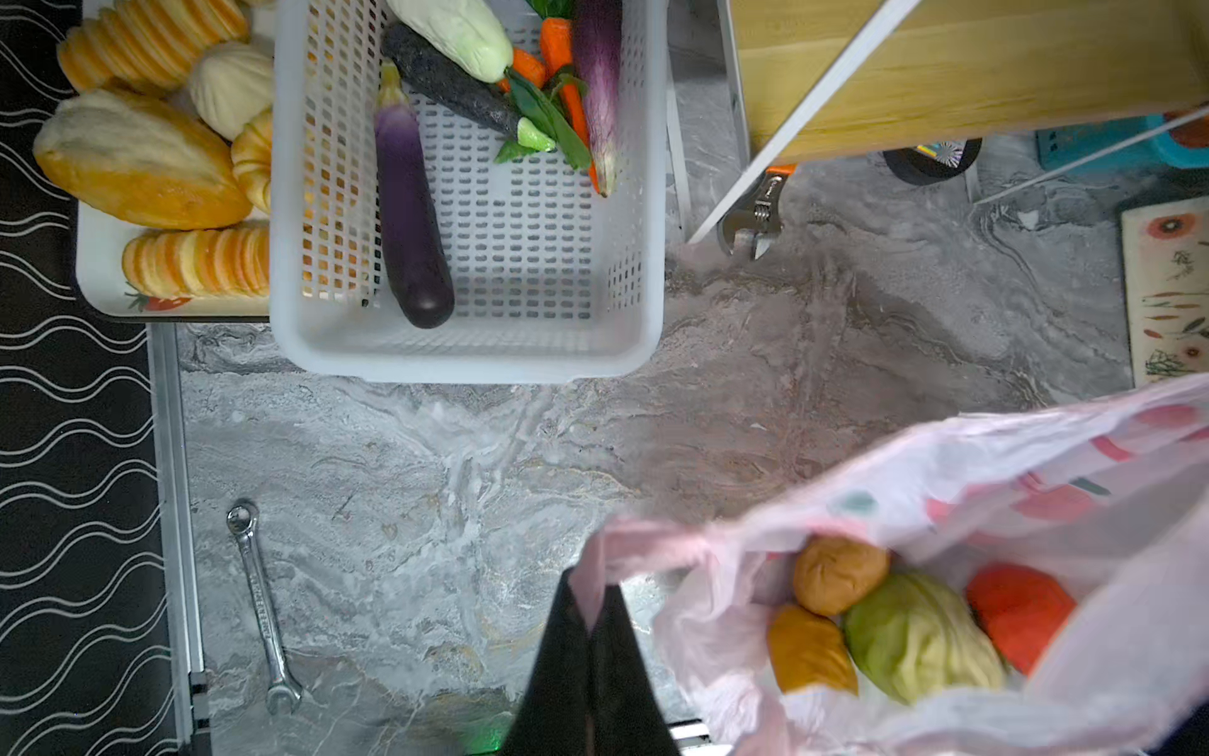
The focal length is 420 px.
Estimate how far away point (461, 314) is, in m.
0.384
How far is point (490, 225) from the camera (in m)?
0.385
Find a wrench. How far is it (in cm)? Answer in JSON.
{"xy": [245, 515], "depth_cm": 37.5}
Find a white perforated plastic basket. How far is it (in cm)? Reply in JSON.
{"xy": [551, 253], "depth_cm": 38.7}
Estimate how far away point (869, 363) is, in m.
0.404
